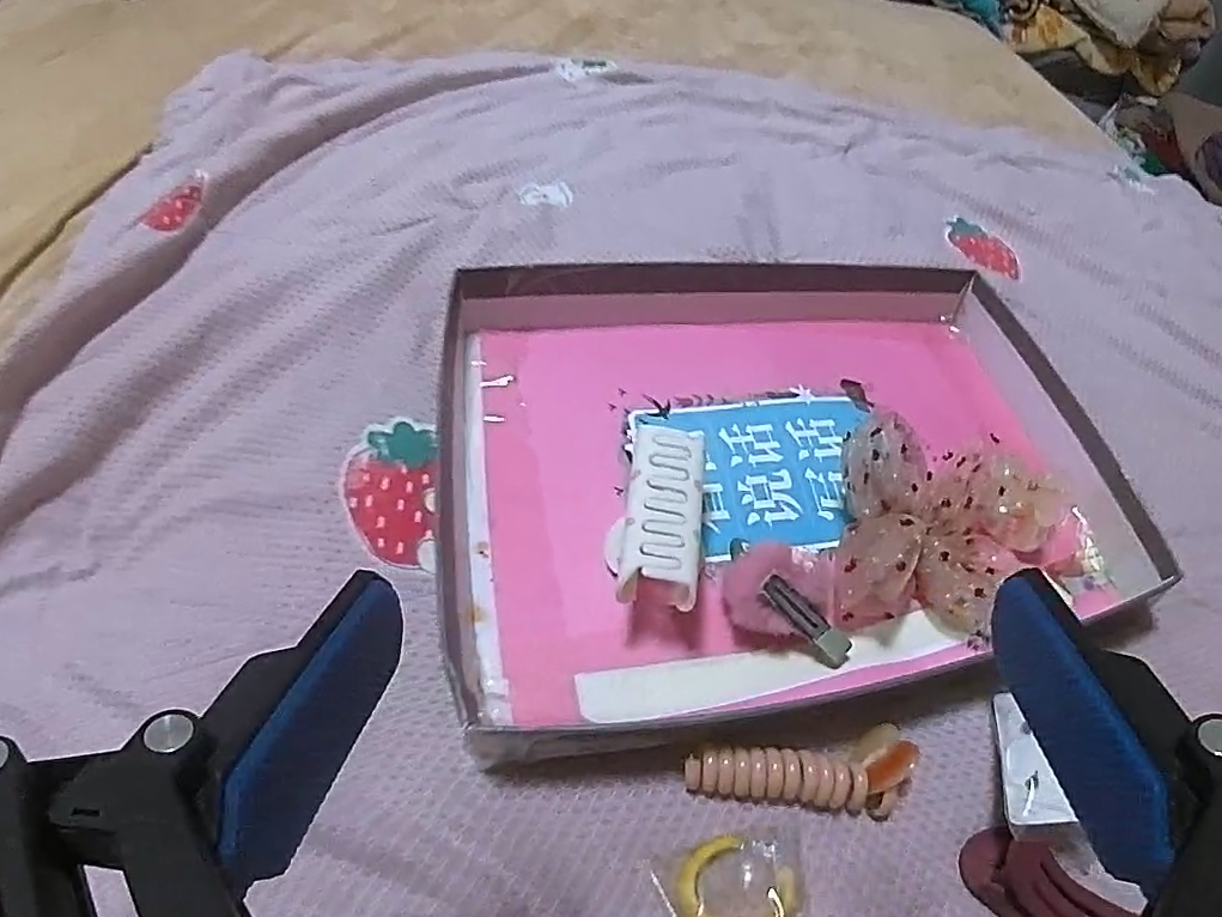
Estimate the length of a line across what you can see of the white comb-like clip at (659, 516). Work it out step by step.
Physical span ≈ 2.7 cm
Edges: (625, 512), (701, 521)
Apparent span = √((701 - 625)² + (521 - 512)²) = 77 px
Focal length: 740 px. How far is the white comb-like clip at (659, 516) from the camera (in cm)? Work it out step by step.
Distance from the camera = focal length × physical span / apparent span = 740 × 2.7 / 77 = 25.9 cm
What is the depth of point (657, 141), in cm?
53.2
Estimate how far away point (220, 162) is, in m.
0.41
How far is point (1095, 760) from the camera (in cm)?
7.4
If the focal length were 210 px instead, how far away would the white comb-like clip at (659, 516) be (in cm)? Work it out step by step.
Distance from the camera = focal length × physical span / apparent span = 210 × 2.7 / 77 = 7.4 cm
